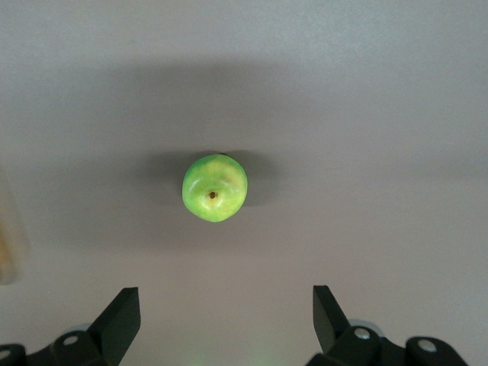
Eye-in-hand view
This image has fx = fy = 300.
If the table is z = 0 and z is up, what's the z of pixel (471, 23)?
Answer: It's 0.000 m up.
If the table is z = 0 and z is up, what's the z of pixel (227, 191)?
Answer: It's 0.062 m up.
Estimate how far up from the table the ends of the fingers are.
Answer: The drop is 0.244 m.
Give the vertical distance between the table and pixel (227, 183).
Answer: Its height is 0.060 m.
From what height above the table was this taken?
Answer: It's 0.368 m up.
